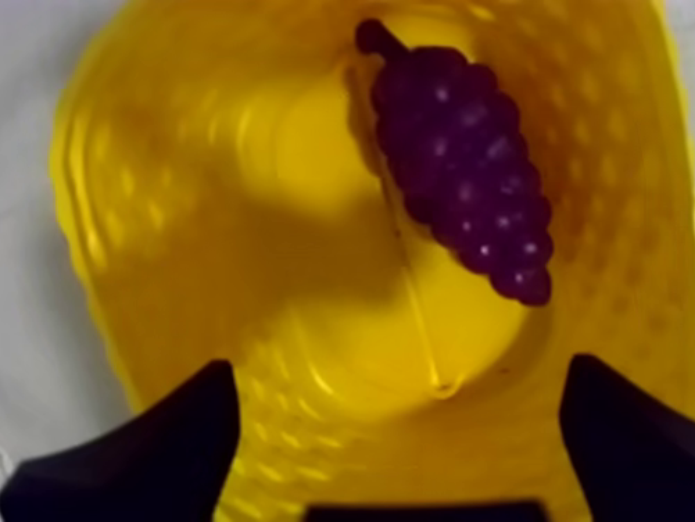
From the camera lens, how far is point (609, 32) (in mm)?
139

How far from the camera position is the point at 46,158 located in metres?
0.276

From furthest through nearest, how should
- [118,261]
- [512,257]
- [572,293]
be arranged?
1. [572,293]
2. [512,257]
3. [118,261]

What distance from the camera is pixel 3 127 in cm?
27.6

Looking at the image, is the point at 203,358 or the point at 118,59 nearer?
the point at 118,59

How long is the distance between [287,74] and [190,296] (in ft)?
0.361

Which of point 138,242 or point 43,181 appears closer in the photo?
point 138,242

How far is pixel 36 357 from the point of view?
31.6 centimetres

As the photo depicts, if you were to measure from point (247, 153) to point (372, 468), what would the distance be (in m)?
0.164

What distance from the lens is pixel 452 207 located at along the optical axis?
0.641 ft

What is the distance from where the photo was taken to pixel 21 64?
263 millimetres

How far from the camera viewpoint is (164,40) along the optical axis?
0.536 feet

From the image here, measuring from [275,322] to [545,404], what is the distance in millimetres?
140

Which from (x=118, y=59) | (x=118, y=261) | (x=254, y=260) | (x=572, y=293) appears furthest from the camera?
(x=254, y=260)

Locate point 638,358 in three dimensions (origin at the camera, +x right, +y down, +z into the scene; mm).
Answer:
(110, 37, 179)

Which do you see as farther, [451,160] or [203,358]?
[203,358]

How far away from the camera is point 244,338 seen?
246 mm

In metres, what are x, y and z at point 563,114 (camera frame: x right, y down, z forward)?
(0.083, -0.057, 0.189)

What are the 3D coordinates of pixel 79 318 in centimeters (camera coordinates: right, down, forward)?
(-16.6, 3.5, 30.1)

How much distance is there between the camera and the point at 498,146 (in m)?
0.188

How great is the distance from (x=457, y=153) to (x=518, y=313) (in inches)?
4.30

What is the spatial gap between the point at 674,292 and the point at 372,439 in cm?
17.2

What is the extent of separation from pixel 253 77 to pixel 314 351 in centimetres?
14.1
